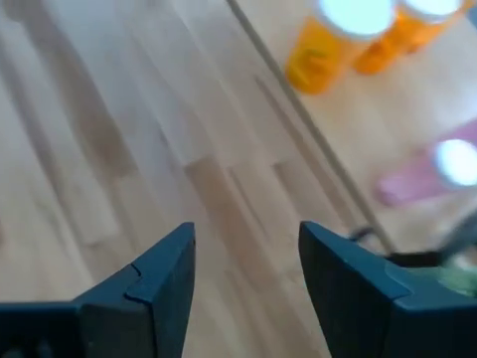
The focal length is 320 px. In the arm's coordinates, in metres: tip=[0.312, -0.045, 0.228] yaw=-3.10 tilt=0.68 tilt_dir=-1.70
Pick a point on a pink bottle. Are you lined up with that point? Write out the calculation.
Pink bottle: at (448, 168)
Where the gripper would land if lowered straight down: (201, 265)
Offset right in the picture ≈ 0.132 m
Offset up in the picture ≈ 0.049 m
Picture right, in the arm's axes = (cos(yaw), sin(yaw)) = (cos(-3.10), sin(-3.10)) = (-0.999, -0.042)
Picture up, in the arm's axes = (-sin(yaw), cos(yaw)) = (0.042, -0.999)
Move = offset right × picture right + offset up × picture up = 0.132 × (-0.999, -0.042) + 0.049 × (0.042, -0.999) = (-0.130, -0.054) m
New position = tip + move = (0.312, -0.045) + (-0.130, -0.054) = (0.182, -0.099) m
Distance to move = √((-0.130)² + (-0.054)²) = 0.141 m
Lined up (within 0.02 m)? 0.141 ≥ 0.02, so no
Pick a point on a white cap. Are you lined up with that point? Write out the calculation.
White cap: at (360, 19)
Where the gripper would land if lowered straight down: (201, 265)
Offset right in the picture ≈ 0.069 m
Offset up in the picture ≈ 0.123 m
Picture right, in the arm's axes = (cos(yaw), sin(yaw)) = (cos(-3.10), sin(-3.10)) = (-0.999, -0.042)
Picture up, in the arm's axes = (-sin(yaw), cos(yaw)) = (0.042, -0.999)
Move = offset right × picture right + offset up × picture up = 0.069 × (-0.999, -0.042) + 0.123 × (0.042, -0.999) = (-0.064, -0.126) m
New position = tip + move = (0.312, -0.045) + (-0.064, -0.126) = (0.248, -0.171) m
Distance to move = √((-0.064)² + (-0.126)²) = 0.141 m
Lined up (within 0.02 m)? 0.141 ≥ 0.02, so no
